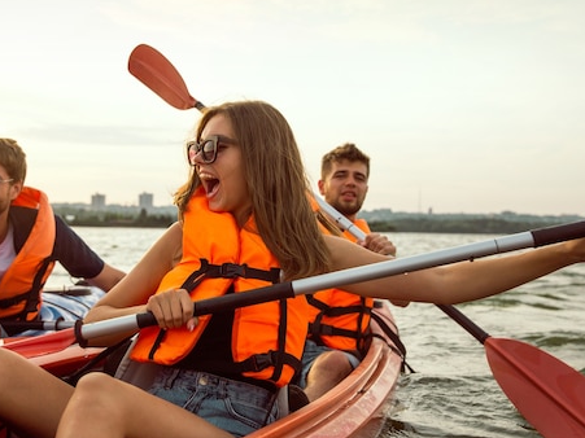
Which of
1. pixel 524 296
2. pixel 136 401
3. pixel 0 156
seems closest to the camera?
pixel 136 401

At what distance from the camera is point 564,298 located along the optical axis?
42.4 ft

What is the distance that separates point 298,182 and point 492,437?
268cm

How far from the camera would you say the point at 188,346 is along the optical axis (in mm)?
2305

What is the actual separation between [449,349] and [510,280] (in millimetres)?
5435

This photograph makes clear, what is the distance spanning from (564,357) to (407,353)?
1.53 m

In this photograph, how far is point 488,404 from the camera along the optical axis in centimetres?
528

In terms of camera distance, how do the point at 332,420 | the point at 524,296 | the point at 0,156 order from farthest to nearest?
the point at 524,296
the point at 0,156
the point at 332,420

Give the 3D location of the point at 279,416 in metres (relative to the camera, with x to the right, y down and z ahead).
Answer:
(-0.05, 0.69, 2.53)

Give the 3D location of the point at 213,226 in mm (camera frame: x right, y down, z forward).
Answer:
(-273, 25, 2478)

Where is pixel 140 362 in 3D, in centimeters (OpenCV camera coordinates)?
(-52, 49, 244)

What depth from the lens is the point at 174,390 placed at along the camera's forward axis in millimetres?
2300

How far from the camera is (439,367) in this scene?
22.0 ft

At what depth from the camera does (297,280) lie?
245 cm

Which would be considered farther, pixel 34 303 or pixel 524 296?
pixel 524 296

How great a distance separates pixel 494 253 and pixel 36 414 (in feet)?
5.64

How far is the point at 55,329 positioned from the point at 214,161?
239 cm

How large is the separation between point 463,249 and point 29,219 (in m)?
2.78

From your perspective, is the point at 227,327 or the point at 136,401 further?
the point at 227,327

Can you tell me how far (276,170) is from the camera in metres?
2.46

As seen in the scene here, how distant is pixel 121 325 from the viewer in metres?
2.34

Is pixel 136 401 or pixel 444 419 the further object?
pixel 444 419

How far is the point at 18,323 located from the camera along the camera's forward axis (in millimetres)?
4203
